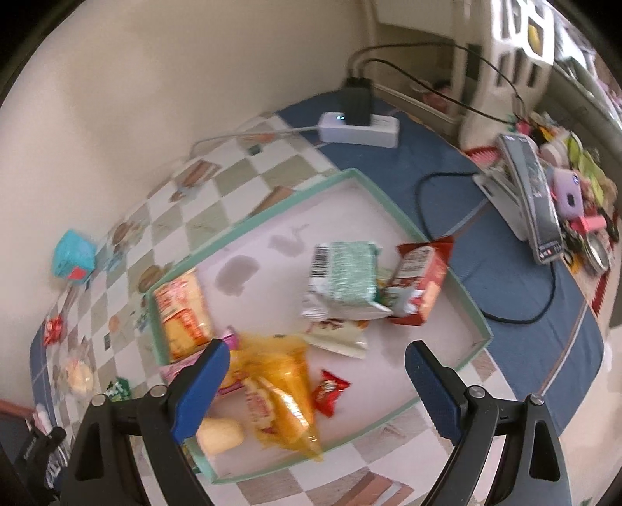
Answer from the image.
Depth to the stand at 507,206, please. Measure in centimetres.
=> 22.8
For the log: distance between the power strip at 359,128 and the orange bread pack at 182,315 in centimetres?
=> 32.4
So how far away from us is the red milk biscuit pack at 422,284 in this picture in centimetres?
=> 17.4
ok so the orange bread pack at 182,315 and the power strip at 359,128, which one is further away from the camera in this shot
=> power strip
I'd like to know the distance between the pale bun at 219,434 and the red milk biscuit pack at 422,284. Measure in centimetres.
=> 21.3
